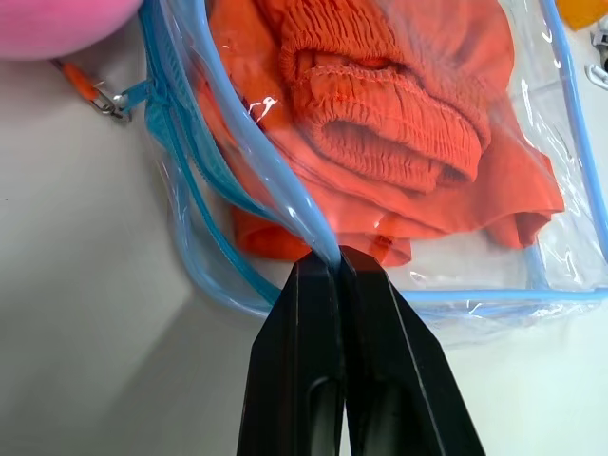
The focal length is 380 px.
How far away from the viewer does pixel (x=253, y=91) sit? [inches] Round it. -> 5 in
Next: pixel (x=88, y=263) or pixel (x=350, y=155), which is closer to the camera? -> pixel (x=88, y=263)
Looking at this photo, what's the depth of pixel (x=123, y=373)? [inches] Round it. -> 4 in
